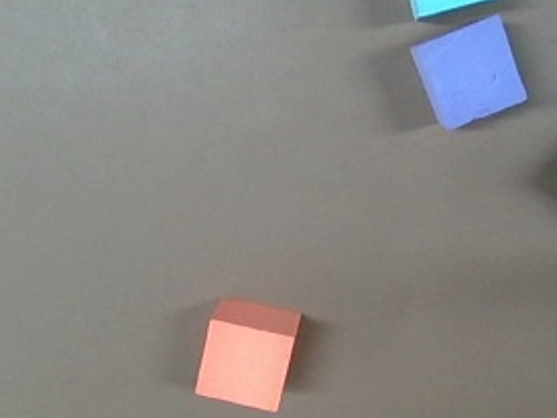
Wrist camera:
what is distance of the point at (x=330, y=238) to the camera
A) 1.09 m
B) 0.34 m
C) 0.61 m
D) 0.19 m
-> C)
what is distance of the point at (x=350, y=145) to the camera
A) 0.18 m
B) 1.07 m
C) 0.33 m
D) 0.59 m
-> D)
what is distance of the point at (x=407, y=143) to the camera
A) 0.59 m
B) 0.35 m
C) 0.99 m
D) 1.66 m
-> A)
what is distance of the point at (x=210, y=27) to the camera
A) 0.59 m
B) 0.86 m
C) 1.83 m
D) 1.25 m
-> A)
